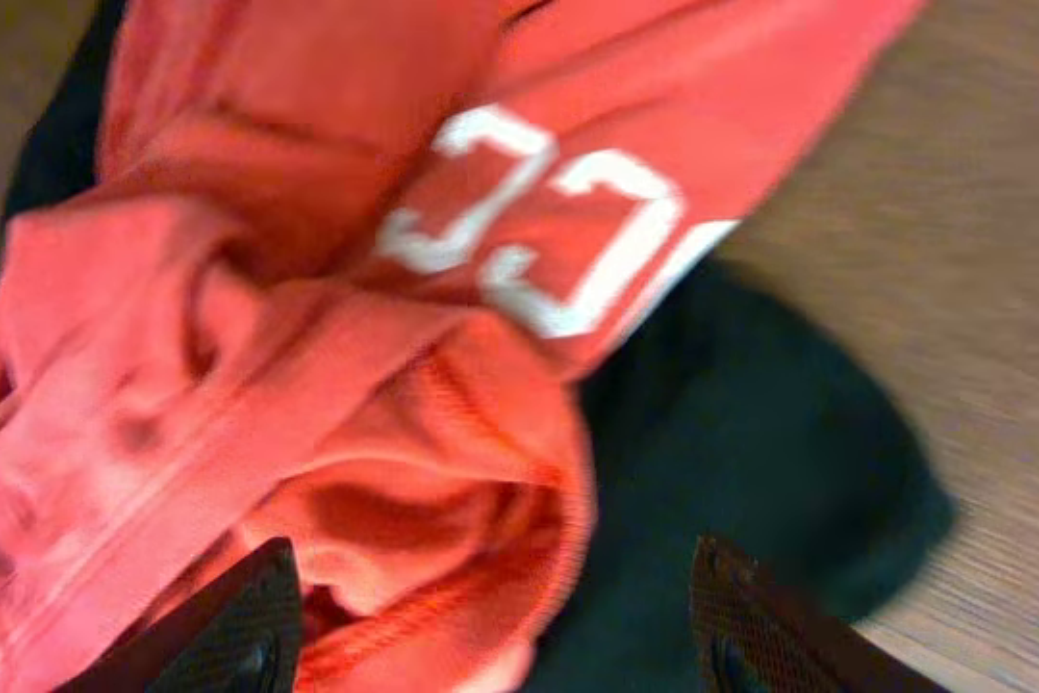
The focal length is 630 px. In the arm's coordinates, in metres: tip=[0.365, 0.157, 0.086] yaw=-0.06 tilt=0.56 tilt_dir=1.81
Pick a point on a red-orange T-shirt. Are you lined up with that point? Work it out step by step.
Red-orange T-shirt: at (270, 387)
Where the gripper would land: (534, 511)
Error right in the image ~ -0.059 m
Error up in the image ~ 0.028 m
Image right, in the arm's axes = (cos(yaw), sin(yaw)) = (cos(-0.06), sin(-0.06)) = (0.998, -0.060)
Image up, in the arm's axes = (-sin(yaw), cos(yaw)) = (0.060, 0.998)
Move = error right * image right + error up * image up = -0.059 * (0.998, -0.060) + 0.028 * (0.060, 0.998) = (-0.057, 0.031) m
New position = tip + move = (0.365, 0.157) + (-0.057, 0.031) = (0.308, 0.188) m
Distance to move = sqrt((-0.057)**2 + 0.031**2) = 0.065 m
Lined up (within 0.02 m)? 0.065 >= 0.02, so no
